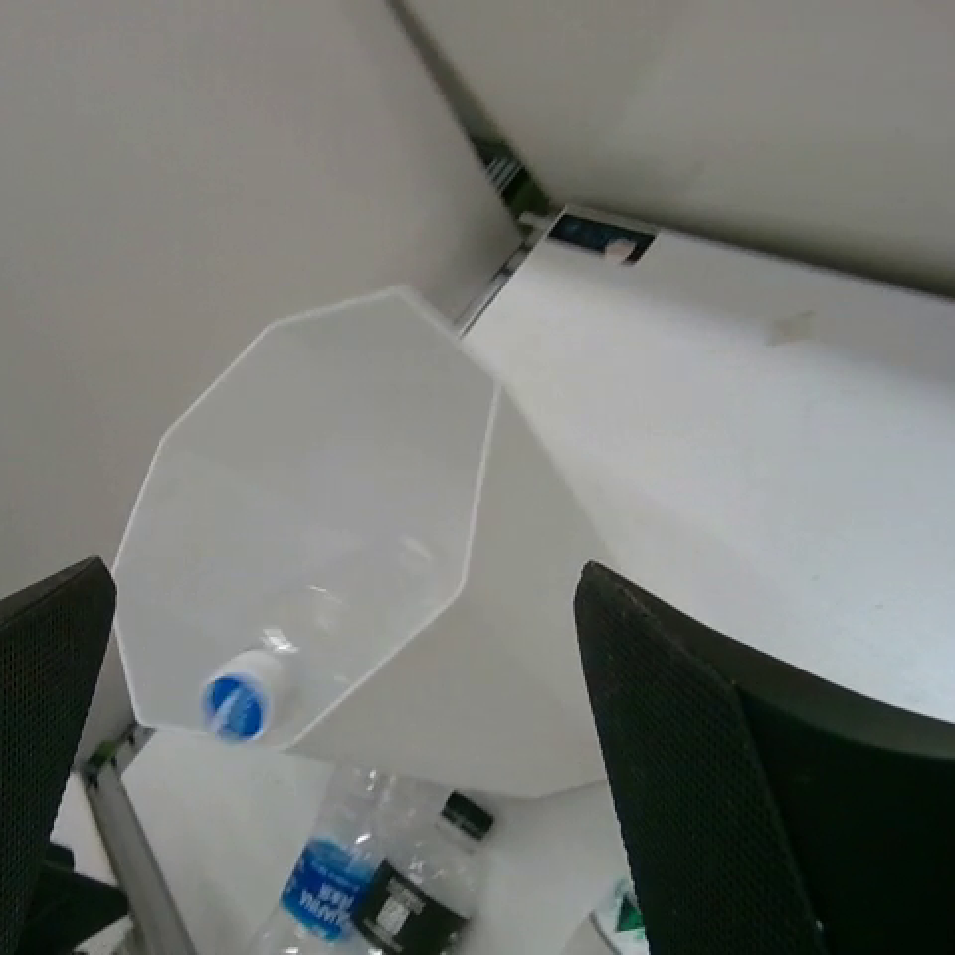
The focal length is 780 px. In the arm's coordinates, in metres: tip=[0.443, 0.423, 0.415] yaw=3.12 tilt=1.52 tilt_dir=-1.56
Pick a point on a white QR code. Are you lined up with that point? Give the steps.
White QR code: at (394, 914)
Spot straight below the gripper: (784, 873)
Gap right in the picture ≈ -0.211 m
Gap up in the picture ≈ -0.011 m
Picture right, in the arm's axes = (cos(yaw), sin(yaw)) = (cos(3.12), sin(3.12)) = (-1.000, 0.022)
Picture up, in the arm's axes = (-sin(yaw), cos(yaw)) = (-0.022, -1.000)
Move = gap right × picture right + gap up × picture up = -0.211 × (-1.000, 0.022) + (-0.011) × (-0.022, -1.000) = (0.211, 0.006) m
Target = tip + move = (0.443, 0.423) + (0.211, 0.006) = (0.654, 0.429) m
Distance to move = √(0.211² + 0.006²) = 0.211 m
Lined up (within 0.02 m)? 0.211 ≥ 0.02, so no
